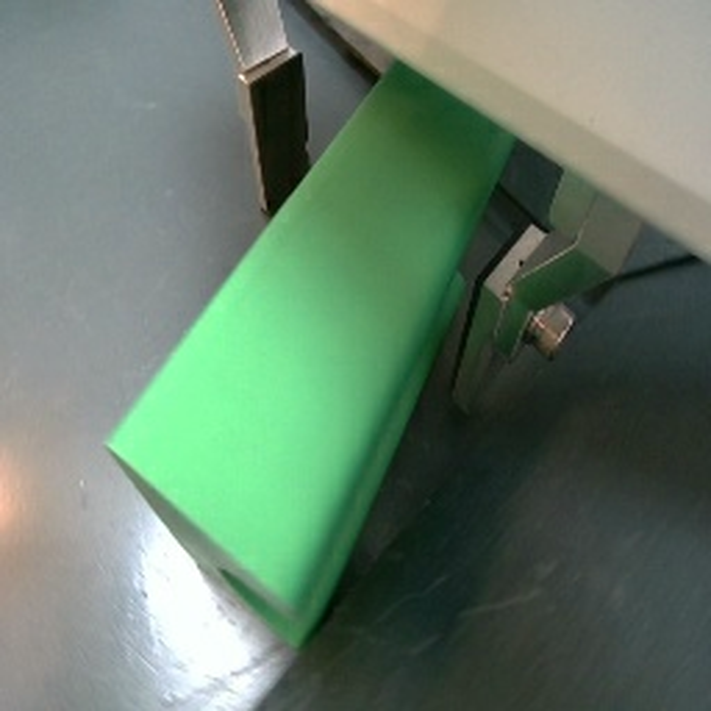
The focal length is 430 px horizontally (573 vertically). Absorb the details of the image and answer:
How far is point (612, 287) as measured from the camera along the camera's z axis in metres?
0.151

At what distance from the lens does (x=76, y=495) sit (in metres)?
0.120

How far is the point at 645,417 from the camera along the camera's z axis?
0.335 ft

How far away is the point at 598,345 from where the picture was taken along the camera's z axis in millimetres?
130

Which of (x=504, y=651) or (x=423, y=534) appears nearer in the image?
(x=504, y=651)

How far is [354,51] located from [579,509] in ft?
0.597

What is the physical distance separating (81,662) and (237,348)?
0.260ft

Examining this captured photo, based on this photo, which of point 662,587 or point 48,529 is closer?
point 662,587

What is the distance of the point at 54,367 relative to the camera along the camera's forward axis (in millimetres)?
135

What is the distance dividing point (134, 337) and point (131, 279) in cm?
1.9

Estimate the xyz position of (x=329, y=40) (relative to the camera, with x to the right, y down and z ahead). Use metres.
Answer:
(-0.009, -0.120, 0.218)

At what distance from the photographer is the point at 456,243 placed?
0.091 metres

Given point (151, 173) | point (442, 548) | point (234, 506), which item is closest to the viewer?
point (234, 506)

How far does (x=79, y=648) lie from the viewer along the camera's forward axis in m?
0.105

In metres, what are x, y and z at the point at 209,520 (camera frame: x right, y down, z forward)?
(-0.019, 0.018, 0.061)

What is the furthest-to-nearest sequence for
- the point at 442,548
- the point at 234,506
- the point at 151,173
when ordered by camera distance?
the point at 151,173
the point at 442,548
the point at 234,506

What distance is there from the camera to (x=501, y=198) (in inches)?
6.81

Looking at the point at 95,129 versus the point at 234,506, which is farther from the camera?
the point at 95,129

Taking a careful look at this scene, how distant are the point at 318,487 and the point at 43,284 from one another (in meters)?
0.134

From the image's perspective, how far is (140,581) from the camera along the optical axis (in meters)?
0.112

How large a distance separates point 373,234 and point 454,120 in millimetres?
37

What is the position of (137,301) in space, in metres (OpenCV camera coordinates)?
(-0.072, -0.014, 0.147)

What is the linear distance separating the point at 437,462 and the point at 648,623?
64 millimetres
